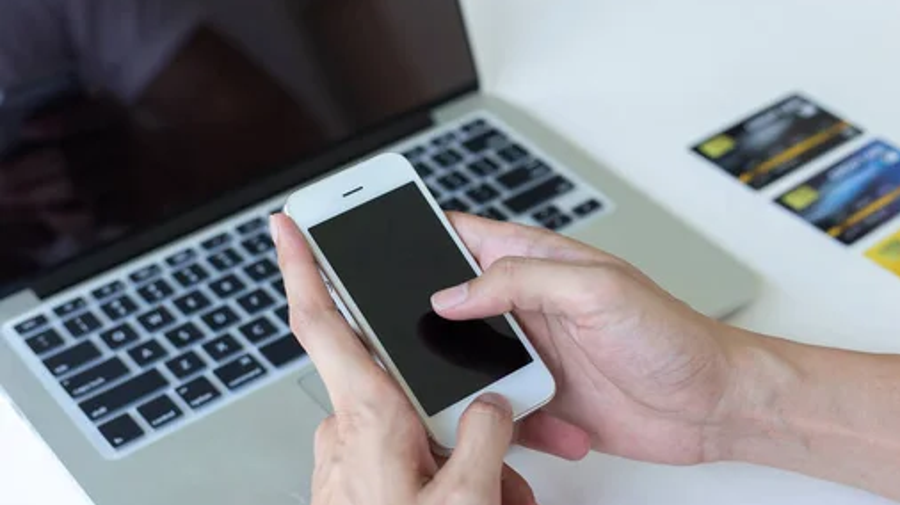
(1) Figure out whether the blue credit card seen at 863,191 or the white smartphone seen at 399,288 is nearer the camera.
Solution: The white smartphone.
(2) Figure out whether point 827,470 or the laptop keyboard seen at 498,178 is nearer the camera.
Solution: Point 827,470.
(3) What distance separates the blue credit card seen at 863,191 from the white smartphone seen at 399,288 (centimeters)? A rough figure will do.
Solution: 30 centimeters.
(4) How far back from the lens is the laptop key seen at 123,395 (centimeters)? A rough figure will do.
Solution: 86 centimeters.
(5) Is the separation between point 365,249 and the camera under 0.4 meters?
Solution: No.
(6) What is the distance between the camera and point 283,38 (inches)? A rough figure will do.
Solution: 37 inches.
